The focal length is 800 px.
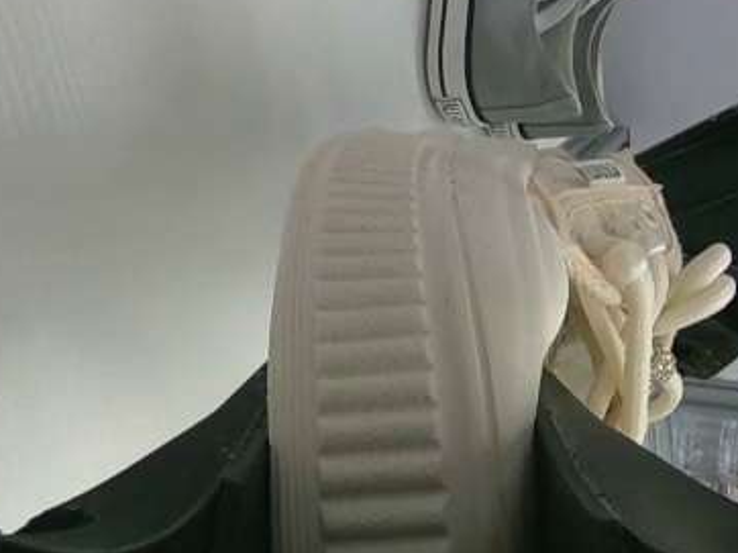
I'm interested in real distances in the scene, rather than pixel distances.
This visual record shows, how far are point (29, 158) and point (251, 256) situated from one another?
0.107m

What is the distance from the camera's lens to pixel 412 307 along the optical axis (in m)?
0.110

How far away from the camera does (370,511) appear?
0.097 m

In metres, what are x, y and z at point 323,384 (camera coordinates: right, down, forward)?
(-0.006, 0.014, 0.103)

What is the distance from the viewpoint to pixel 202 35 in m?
0.297

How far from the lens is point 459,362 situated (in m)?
0.107

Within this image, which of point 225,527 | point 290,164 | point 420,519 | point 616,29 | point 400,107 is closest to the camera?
point 225,527

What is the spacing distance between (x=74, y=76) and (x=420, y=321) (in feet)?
0.616

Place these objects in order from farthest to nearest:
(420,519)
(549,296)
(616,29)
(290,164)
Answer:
(616,29) > (290,164) > (549,296) > (420,519)

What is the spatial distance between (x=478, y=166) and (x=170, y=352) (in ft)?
0.629

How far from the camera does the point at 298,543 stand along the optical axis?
0.096m

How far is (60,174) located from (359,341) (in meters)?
0.177

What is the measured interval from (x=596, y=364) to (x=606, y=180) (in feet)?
0.137

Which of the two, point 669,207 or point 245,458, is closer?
point 245,458

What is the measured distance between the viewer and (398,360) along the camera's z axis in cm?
10.5

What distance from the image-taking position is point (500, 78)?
0.435 metres

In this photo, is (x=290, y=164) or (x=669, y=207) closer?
(x=669, y=207)

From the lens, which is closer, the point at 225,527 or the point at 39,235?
the point at 225,527

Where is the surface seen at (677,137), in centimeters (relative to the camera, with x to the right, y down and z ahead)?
(10.5, -4.7, 26.5)

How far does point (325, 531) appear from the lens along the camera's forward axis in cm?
9.6

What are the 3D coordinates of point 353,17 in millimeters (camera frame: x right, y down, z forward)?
(-7, -124, 380)

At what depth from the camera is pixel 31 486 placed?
251mm

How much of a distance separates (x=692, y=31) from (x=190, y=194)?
1.910 ft
